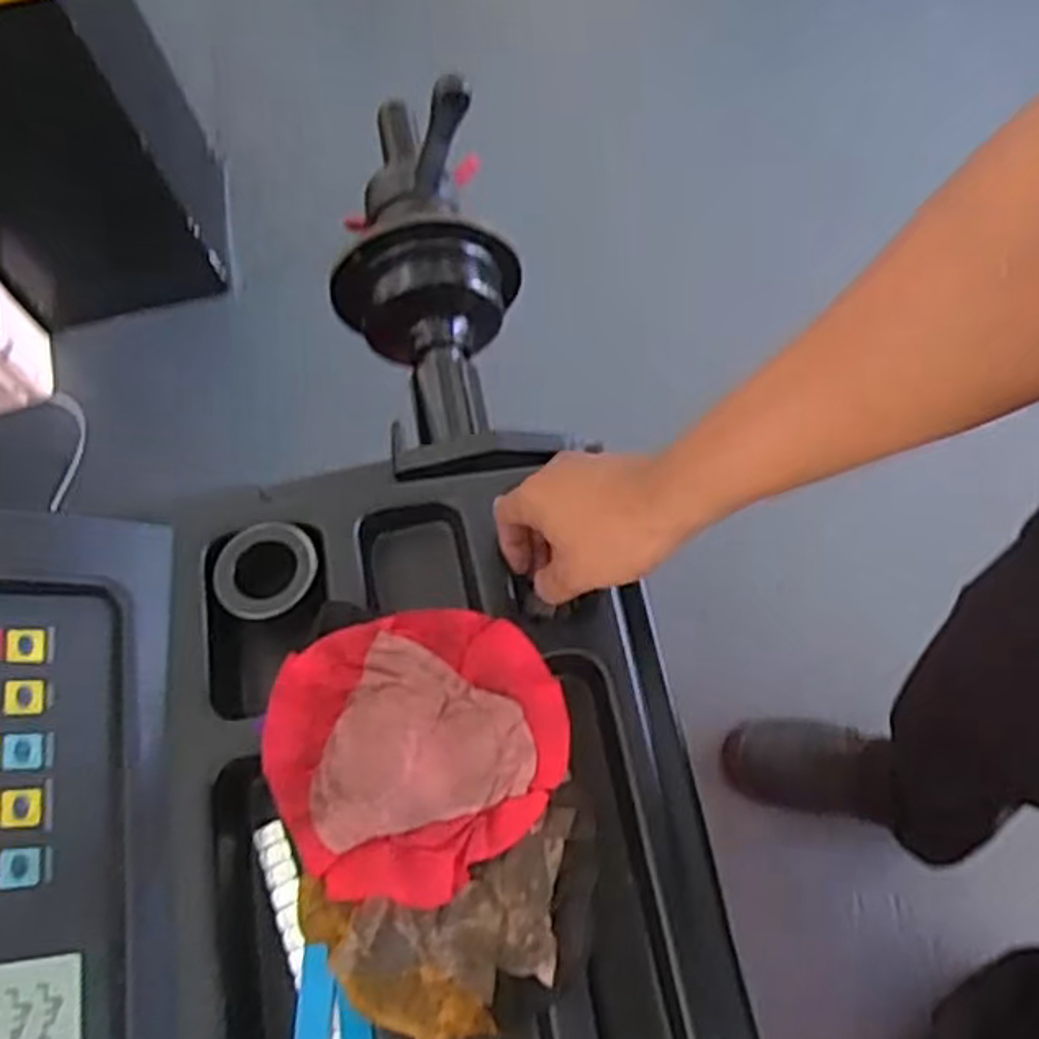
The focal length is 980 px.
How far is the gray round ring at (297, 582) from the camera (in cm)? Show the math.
Edges: (212, 571), (317, 571)
Actual size ≈ 6.4 cm
Apparent size = 317 − 212 = 105 px
Depth = focal length × actual size ÷ apparent size = 980 × 6.4 ÷ 105 = 59.7 cm
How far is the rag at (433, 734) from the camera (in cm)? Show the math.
Edges: (262, 759), (569, 759)
Actual size ≈ 17.0 cm
Apparent size = 569 − 262 = 307 px
Depth = focal length × actual size ÷ apparent size = 980 × 17.0 ÷ 307 = 54.3 cm
